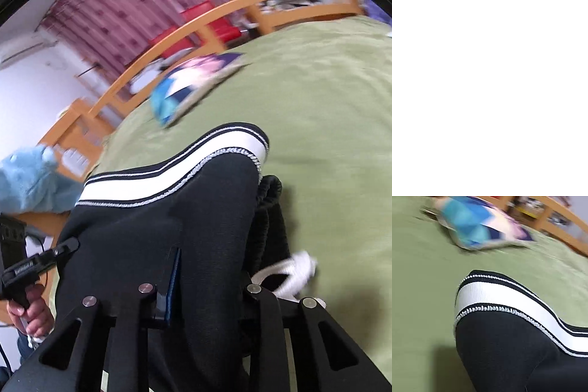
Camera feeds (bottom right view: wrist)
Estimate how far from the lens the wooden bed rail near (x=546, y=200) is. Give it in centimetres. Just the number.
90.7
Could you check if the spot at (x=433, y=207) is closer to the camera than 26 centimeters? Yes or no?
no
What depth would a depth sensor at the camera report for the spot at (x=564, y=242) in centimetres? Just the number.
116.2
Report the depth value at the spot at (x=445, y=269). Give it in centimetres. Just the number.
38.2
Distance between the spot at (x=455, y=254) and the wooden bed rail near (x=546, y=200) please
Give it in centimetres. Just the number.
77.4
